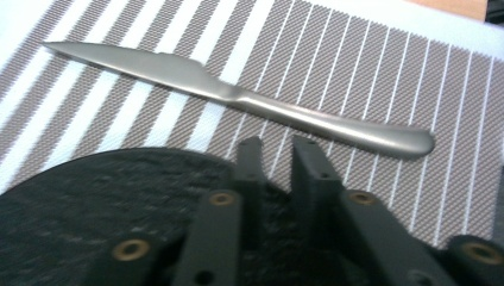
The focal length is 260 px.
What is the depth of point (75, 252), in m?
0.112
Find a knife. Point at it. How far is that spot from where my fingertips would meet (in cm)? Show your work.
Where the fingertips would meet: pixel (272, 157), depth ≈ 11.2 cm
Knife: pixel (238, 98), depth ≈ 14.5 cm
Forward = object depth − fingertip depth = 14.5 − 11.2 = 3.3 cm
Right of the fingertips ≈ -1.6 cm
Down from the fingertips ≈ -3.1 cm
Straight-line distance = √(forward² + right² + down²) = √(3.3² + (-1.6)² + (-3.1)²) = 4.8 cm
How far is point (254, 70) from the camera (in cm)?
15.5
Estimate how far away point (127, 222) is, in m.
0.116
